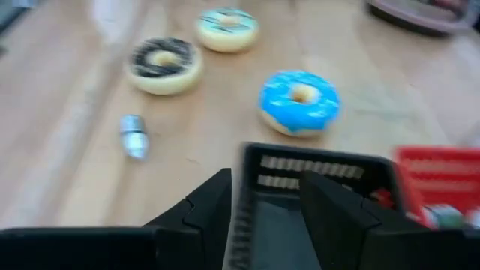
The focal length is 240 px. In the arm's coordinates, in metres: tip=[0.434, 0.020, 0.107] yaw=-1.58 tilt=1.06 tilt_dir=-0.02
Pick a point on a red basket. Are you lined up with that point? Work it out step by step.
Red basket: pixel (439, 171)
Where the gripper would land if it went straight down: (252, 246)
Offset right in the picture ~ 0.154 m
Offset up in the picture ~ 0.048 m
Picture right, in the arm's axes = (cos(yaw), sin(yaw)) = (cos(-1.58), sin(-1.58)) = (-0.009, -1.000)
Picture up, in the arm's axes = (-sin(yaw), cos(yaw)) = (1.000, -0.009)
Move = offset right * picture right + offset up * picture up = 0.154 * (-0.009, -1.000) + 0.048 * (1.000, -0.009) = (0.047, -0.154) m
Goal = tip + move = (0.434, 0.020) + (0.047, -0.154) = (0.481, -0.134) m
Length of the move = sqrt(0.047**2 + (-0.154)**2) = 0.161 m
Lined up (within 0.02 m)? 0.161 >= 0.02, so no
